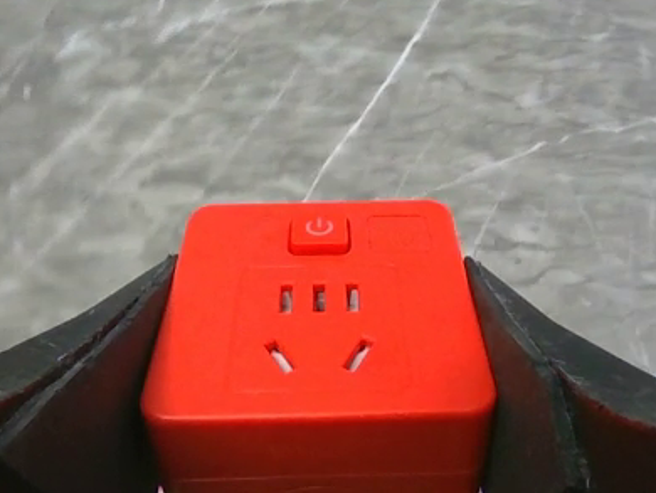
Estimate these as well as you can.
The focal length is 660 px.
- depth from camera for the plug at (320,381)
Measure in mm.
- 112 millimeters.
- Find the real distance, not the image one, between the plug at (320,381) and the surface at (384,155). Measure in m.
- 0.204 meters.
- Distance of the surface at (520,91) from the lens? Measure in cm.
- 33.8 centimeters.
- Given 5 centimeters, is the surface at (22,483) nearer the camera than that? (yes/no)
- No.
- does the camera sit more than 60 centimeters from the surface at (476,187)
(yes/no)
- No.
